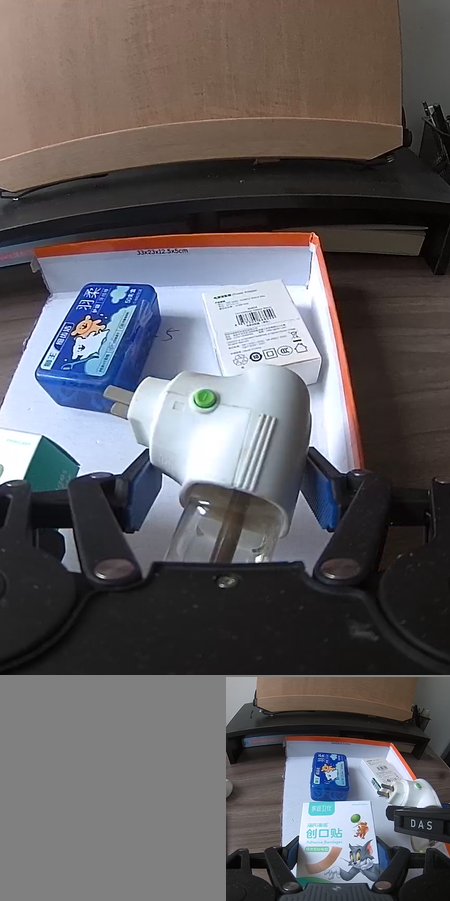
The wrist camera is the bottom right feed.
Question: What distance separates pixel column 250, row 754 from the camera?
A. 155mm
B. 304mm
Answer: B. 304mm

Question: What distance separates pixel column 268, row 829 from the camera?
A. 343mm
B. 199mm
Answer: B. 199mm

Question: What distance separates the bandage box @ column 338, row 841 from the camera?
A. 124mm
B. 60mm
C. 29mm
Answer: A. 124mm

